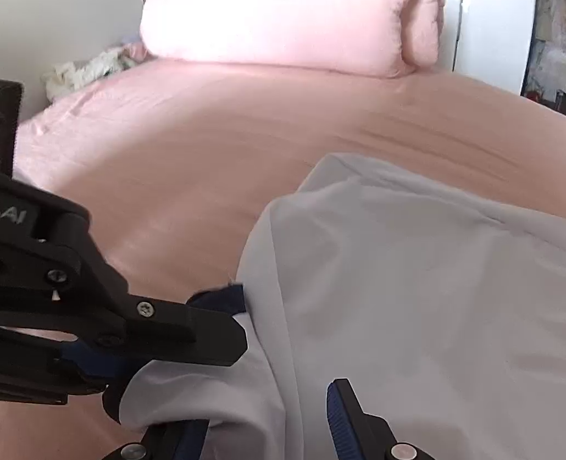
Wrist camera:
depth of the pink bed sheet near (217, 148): 16.5 inches.
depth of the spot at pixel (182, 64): 36.4 inches.
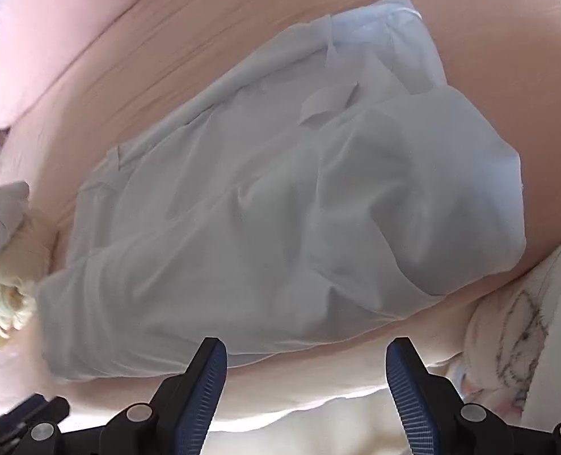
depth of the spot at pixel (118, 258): 8.2 inches.
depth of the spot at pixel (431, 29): 9.0 inches.
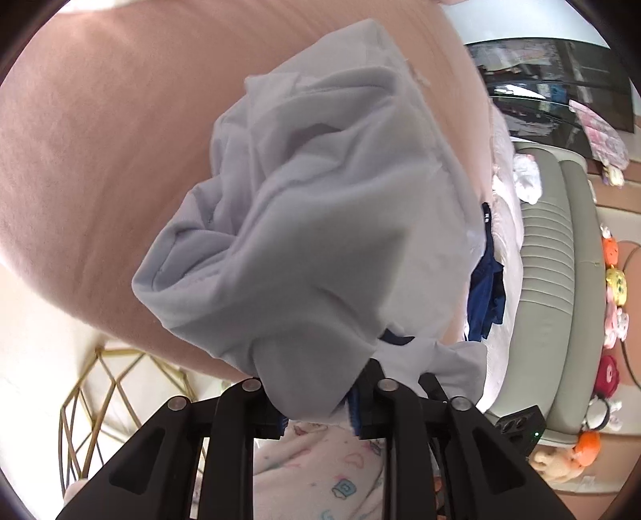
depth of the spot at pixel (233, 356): 3.5 inches.
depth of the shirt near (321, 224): 2.8 inches.
